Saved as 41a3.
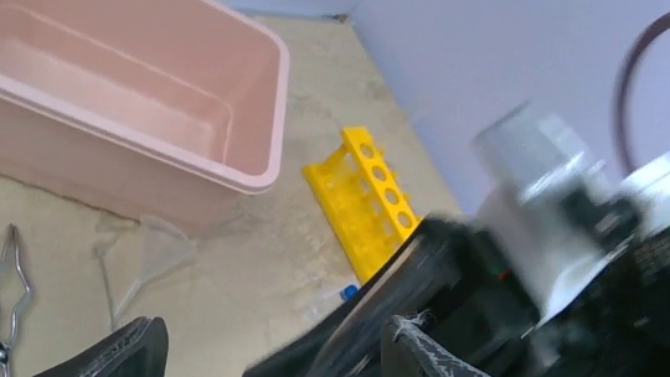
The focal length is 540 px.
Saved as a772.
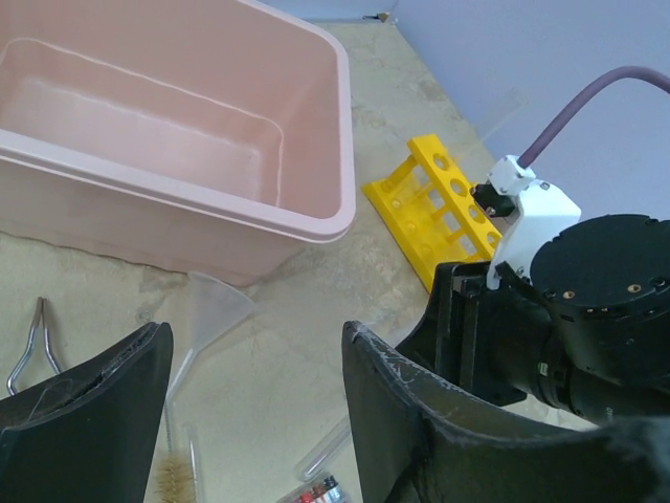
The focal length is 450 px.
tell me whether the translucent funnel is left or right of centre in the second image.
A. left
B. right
A. left

